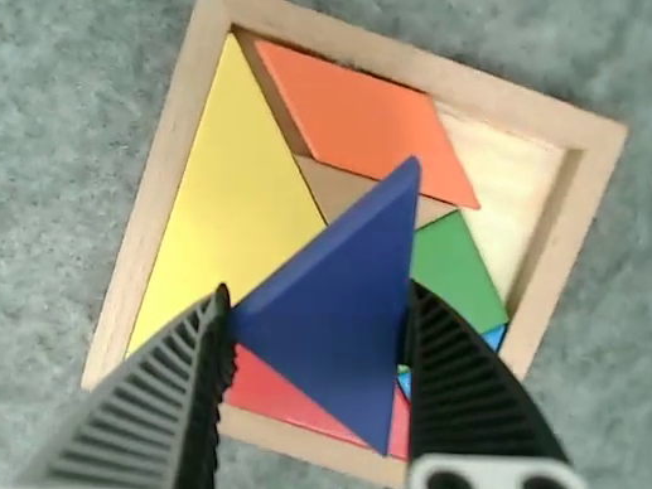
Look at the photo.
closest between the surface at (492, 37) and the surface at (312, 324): The surface at (312, 324).
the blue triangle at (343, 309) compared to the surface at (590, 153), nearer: The blue triangle at (343, 309).
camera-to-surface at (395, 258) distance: 11 centimeters.
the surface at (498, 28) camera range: 16 centimeters.
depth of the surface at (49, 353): 17 centimeters.
